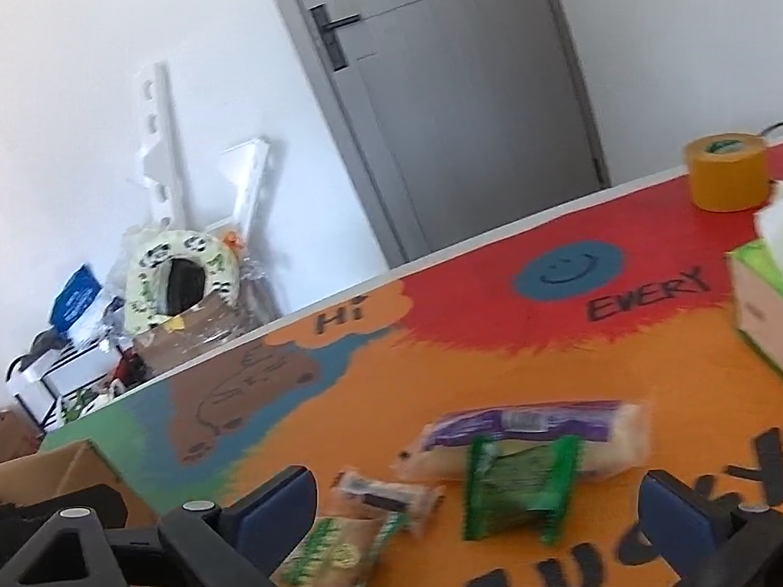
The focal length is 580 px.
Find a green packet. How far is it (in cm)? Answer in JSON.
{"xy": [510, 488], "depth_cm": 26.2}
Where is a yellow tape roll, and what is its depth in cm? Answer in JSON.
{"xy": [728, 166], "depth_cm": 44.6}
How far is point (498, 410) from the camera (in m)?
0.298
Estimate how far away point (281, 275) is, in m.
1.986
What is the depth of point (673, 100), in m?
1.281
